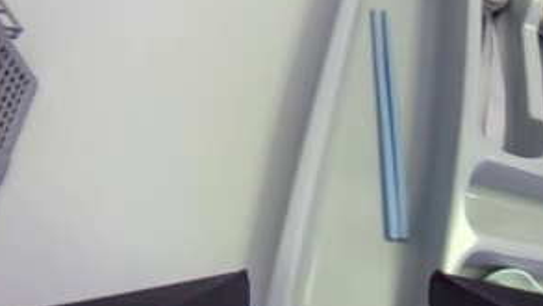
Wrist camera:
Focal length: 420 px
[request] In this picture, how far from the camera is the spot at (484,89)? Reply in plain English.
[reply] Looks like 27.9 centimetres.
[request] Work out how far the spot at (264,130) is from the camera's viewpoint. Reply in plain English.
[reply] Somewhere near 26.8 centimetres.
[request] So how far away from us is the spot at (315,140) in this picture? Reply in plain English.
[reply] It's about 21.6 centimetres away.
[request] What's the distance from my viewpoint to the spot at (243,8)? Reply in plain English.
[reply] Estimated at 30.9 centimetres.
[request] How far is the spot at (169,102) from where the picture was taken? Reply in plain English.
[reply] The depth is 27.5 centimetres.
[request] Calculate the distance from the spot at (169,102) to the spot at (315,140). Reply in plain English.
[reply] The distance is about 11.2 centimetres.
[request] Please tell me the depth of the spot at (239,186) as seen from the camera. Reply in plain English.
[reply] Its depth is about 25.3 centimetres.
